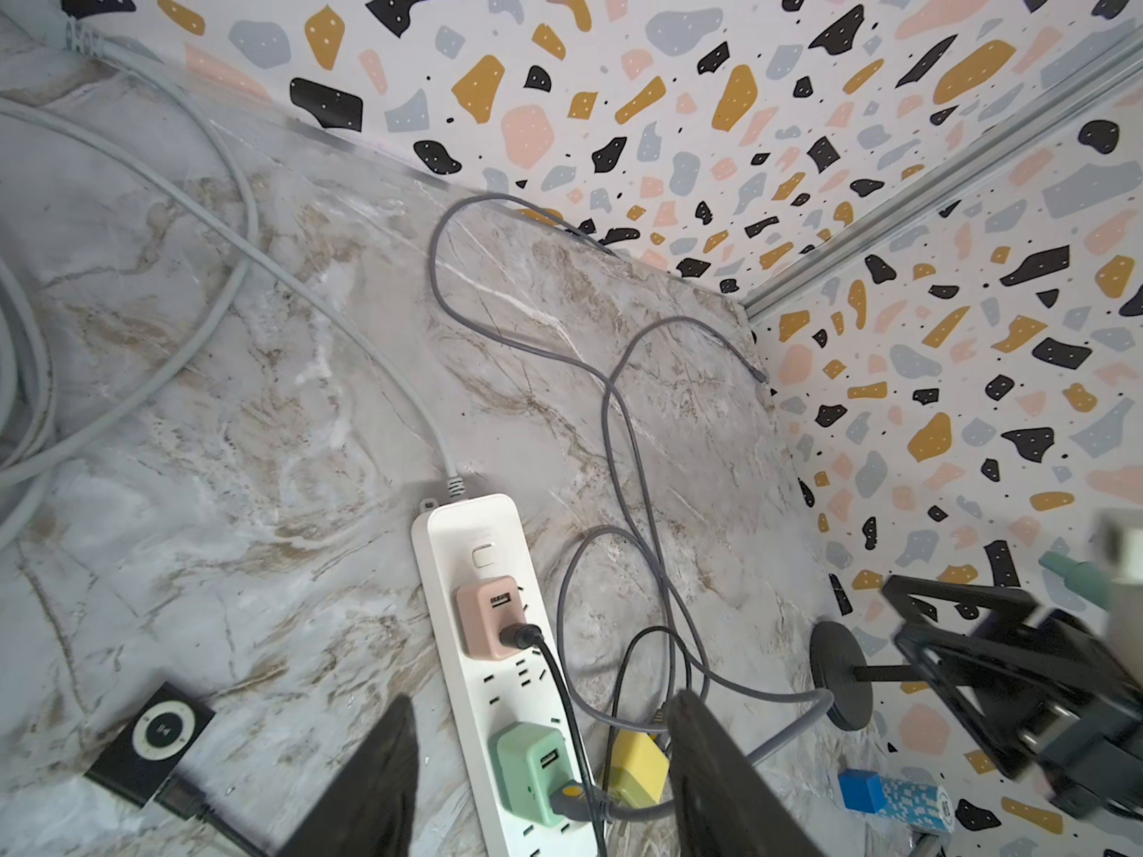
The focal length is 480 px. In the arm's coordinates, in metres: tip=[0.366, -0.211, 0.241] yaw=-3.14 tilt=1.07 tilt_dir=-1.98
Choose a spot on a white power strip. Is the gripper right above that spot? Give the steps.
White power strip: pixel (501, 691)
Where the gripper would land: (296, 708)
Offset right in the picture ≈ 0.112 m
Offset up in the picture ≈ 0.009 m
Picture right, in the arm's axes = (cos(yaw), sin(yaw)) = (cos(-3.14), sin(-3.14)) = (-1.000, -0.002)
Picture up, in the arm's axes = (-sin(yaw), cos(yaw)) = (0.002, -1.000)
Move = offset right × picture right + offset up × picture up = 0.112 × (-1.000, -0.002) + 0.009 × (0.002, -1.000) = (-0.112, -0.009) m
Target = tip + move = (0.366, -0.211) + (-0.112, -0.009) = (0.254, -0.220) m
Distance to move = √((-0.112)² + (-0.009)²) = 0.112 m
Lined up (within 0.02 m)? 0.112 ≥ 0.02, so no
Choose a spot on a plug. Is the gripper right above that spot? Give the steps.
Plug: pixel (486, 602)
Where the gripper would land: (296, 708)
Offset right in the picture ≈ 0.074 m
Offset up in the picture ≈ 0.050 m
Picture right, in the arm's axes = (cos(yaw), sin(yaw)) = (cos(-3.14), sin(-3.14)) = (-1.000, -0.002)
Picture up, in the arm's axes = (-sin(yaw), cos(yaw)) = (0.002, -1.000)
Move = offset right × picture right + offset up × picture up = 0.074 × (-1.000, -0.002) + 0.050 × (0.002, -1.000) = (-0.074, -0.050) m
Target = tip + move = (0.366, -0.211) + (-0.074, -0.050) = (0.292, -0.261) m
Distance to move = √((-0.074)² + (-0.050)²) = 0.089 m
Lined up (within 0.02 m)? 0.089 ≥ 0.02, so no
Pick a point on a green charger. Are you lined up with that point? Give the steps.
Green charger: pixel (529, 754)
Where the gripper would land: (296, 708)
Offset right in the picture ≈ 0.112 m
Offset up in the picture ≈ -0.021 m
Picture right, in the arm's axes = (cos(yaw), sin(yaw)) = (cos(-3.14), sin(-3.14)) = (-1.000, -0.002)
Picture up, in the arm's axes = (-sin(yaw), cos(yaw)) = (0.002, -1.000)
Move = offset right × picture right + offset up × picture up = 0.112 × (-1.000, -0.002) + (-0.021) × (0.002, -1.000) = (-0.112, 0.021) m
Target = tip + move = (0.366, -0.211) + (-0.112, 0.021) = (0.254, -0.190) m
Distance to move = √((-0.112)² + 0.021²) = 0.114 m
Lined up (within 0.02 m)? 0.114 ≥ 0.02, so no
